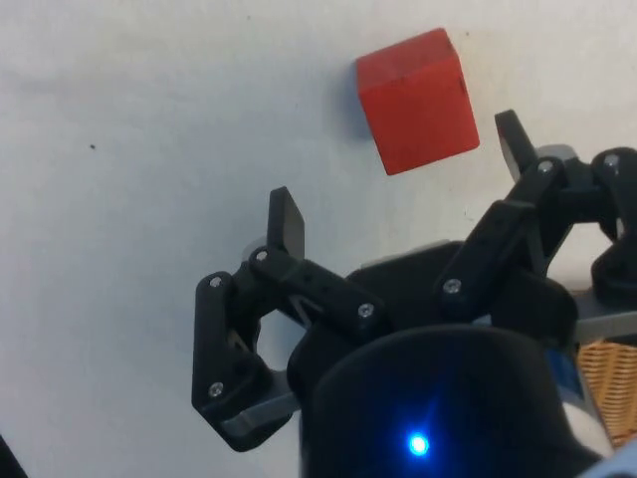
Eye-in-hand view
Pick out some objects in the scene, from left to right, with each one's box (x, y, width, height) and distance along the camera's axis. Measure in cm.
- red cube: [356, 29, 124, 145], 28.5 cm
- wicker basket: [578, 342, 59, 105], 44.1 cm

